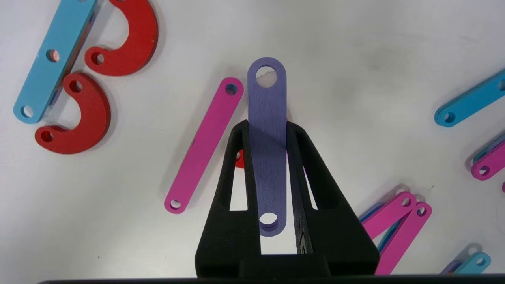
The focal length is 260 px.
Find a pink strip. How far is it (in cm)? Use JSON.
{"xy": [225, 101], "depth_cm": 20.5}
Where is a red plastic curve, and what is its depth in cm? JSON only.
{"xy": [64, 141], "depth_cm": 21.0}
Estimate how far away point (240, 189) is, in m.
0.24
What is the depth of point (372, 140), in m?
0.23
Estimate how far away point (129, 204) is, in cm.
23.5
